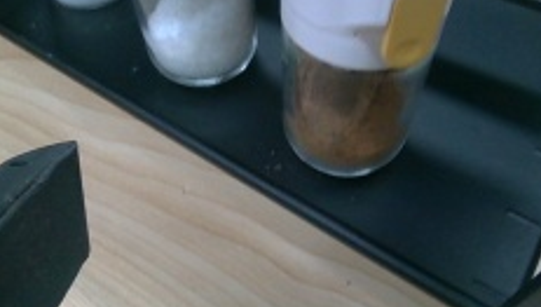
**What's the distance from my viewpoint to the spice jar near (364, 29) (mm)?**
Around 152 mm.

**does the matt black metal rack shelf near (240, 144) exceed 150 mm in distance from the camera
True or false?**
True.

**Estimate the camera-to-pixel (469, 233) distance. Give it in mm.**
Around 228 mm.

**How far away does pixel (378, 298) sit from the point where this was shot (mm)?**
Around 228 mm.

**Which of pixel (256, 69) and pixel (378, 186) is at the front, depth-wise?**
Pixel (378, 186).

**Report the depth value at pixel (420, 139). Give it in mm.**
Around 255 mm.

